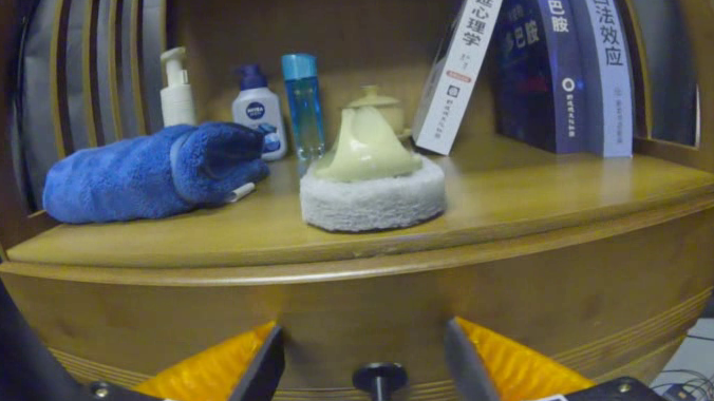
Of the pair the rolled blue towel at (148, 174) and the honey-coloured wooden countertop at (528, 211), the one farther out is the rolled blue towel.
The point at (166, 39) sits sixteen inches from the camera.
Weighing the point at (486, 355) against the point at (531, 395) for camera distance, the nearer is the point at (531, 395).
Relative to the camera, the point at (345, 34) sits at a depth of seventeen inches.
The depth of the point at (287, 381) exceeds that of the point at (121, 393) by three inches.
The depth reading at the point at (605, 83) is eight inches.
